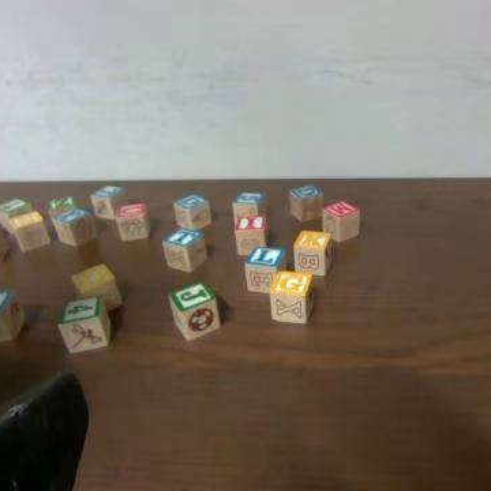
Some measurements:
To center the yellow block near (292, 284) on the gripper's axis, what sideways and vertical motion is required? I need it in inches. left by 0.3 in, then down by 4.2 in
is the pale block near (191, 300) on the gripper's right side no
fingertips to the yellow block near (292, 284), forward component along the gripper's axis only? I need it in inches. 9.4 in
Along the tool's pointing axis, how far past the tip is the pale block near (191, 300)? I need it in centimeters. 22.3 cm
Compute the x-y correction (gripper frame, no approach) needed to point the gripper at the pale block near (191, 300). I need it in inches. left by 3.3 in, then down by 4.4 in
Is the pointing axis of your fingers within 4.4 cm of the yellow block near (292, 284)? no
